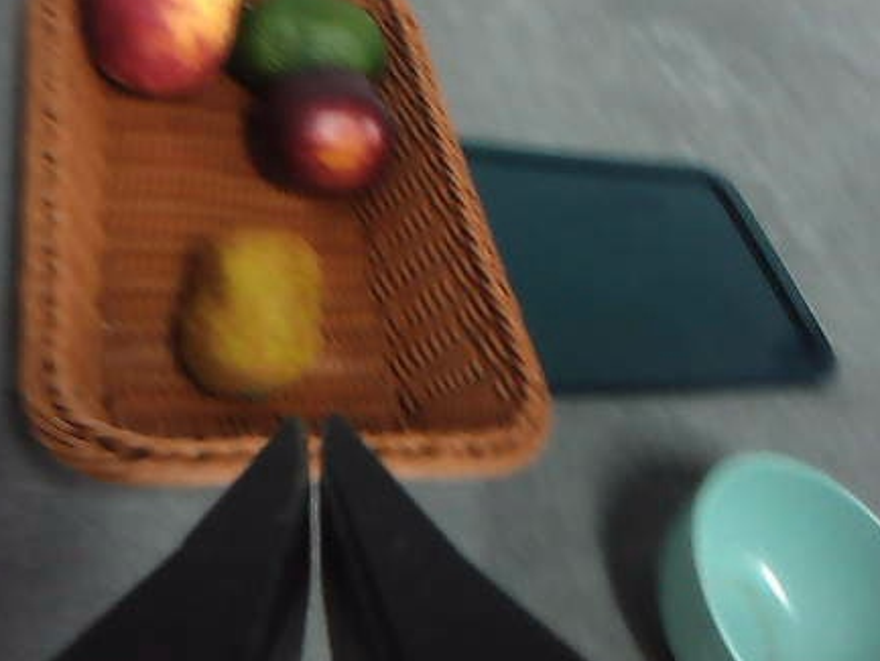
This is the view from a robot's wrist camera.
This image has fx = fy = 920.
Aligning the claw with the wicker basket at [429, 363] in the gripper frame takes 4.8 centimetres to the right and 12.4 centimetres down.
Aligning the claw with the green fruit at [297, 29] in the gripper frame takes 1.0 centimetres to the left and 0.2 centimetres up.
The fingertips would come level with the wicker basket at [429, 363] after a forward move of 24.5 centimetres.
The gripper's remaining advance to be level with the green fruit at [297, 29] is 35.1 centimetres.
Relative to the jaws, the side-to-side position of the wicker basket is 4.8 centimetres to the right.
